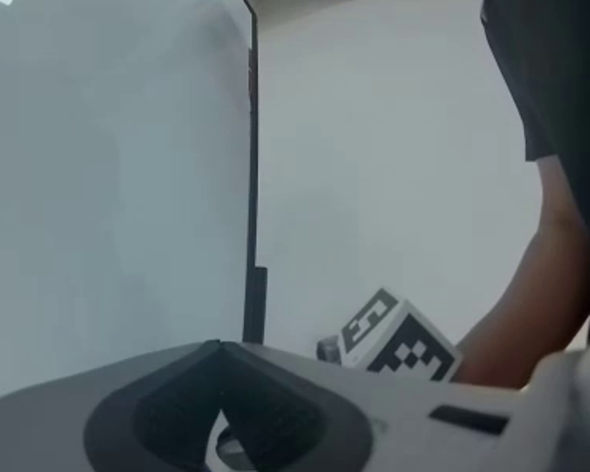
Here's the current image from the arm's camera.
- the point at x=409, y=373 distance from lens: 14.0 cm
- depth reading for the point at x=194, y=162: 21.9 cm
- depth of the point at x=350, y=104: 98.7 cm
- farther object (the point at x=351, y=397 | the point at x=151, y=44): the point at x=151, y=44
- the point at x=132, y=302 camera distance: 14.2 cm
